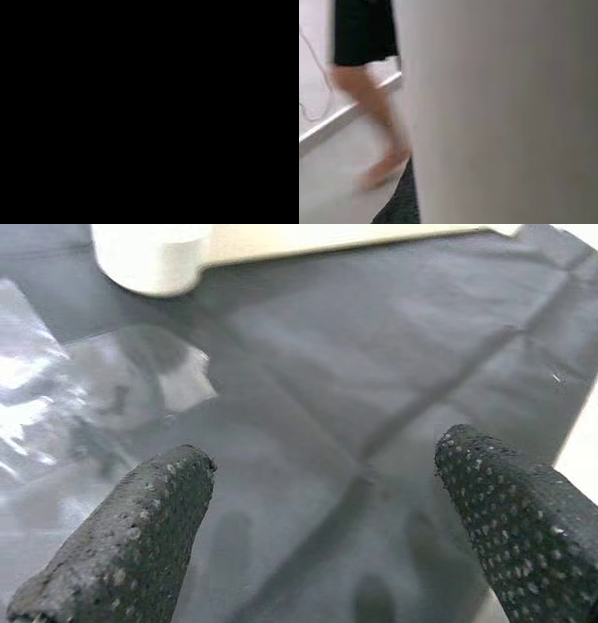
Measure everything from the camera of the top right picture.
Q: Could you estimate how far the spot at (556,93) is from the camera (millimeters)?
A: approximately 46 millimeters
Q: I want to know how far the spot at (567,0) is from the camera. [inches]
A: approximately 1.7 inches
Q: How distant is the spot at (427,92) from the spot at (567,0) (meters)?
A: approximately 0.021 meters
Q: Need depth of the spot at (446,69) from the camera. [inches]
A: approximately 2.0 inches
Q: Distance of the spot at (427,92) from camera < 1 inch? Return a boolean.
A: false
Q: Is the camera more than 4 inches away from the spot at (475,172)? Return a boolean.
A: false
